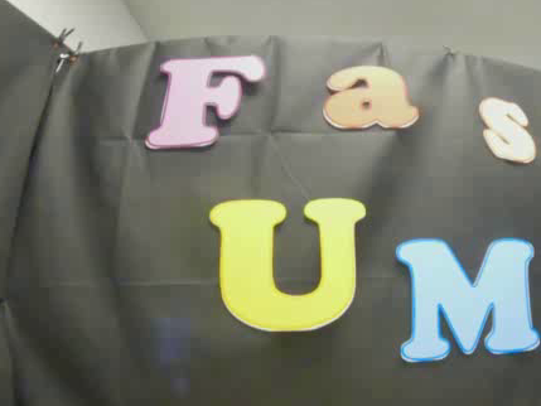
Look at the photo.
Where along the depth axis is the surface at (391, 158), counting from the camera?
1015 millimetres
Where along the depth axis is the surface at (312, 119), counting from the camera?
1067 millimetres
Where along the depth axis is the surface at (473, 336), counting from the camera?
840 millimetres
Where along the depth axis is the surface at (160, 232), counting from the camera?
980 millimetres
